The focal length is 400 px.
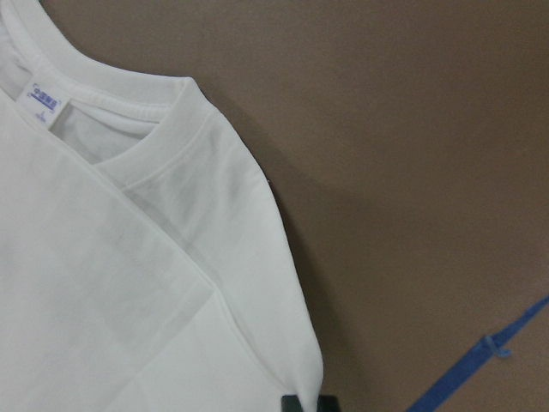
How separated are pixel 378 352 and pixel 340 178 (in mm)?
98

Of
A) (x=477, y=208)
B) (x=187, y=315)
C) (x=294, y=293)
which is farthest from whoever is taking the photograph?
(x=187, y=315)

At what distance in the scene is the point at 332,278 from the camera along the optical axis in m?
0.22

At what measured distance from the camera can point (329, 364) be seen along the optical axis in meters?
0.22

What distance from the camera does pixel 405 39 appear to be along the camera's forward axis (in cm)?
21.4

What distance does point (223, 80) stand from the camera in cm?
23.3

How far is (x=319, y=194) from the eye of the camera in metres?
0.22

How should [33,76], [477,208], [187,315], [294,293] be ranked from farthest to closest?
1. [33,76]
2. [187,315]
3. [477,208]
4. [294,293]

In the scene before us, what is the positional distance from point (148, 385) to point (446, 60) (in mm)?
251

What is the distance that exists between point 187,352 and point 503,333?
0.563ft

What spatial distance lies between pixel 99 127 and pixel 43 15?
0.08m

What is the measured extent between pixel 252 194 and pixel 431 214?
98mm

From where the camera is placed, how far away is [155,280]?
0.782 ft

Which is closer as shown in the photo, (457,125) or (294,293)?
(294,293)

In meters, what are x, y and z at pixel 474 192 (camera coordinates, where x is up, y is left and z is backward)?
(0.006, -0.104, -0.208)

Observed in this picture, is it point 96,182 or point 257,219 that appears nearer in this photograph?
point 257,219

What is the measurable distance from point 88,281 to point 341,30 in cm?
21.3

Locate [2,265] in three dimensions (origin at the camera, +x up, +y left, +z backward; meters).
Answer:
(-0.040, 0.180, -0.259)

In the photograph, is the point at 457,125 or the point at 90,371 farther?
the point at 90,371

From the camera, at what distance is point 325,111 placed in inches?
8.74

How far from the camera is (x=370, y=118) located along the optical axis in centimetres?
21.7

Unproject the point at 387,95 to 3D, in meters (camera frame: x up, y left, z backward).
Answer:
(0.059, -0.061, -0.216)

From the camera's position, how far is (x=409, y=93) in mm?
213
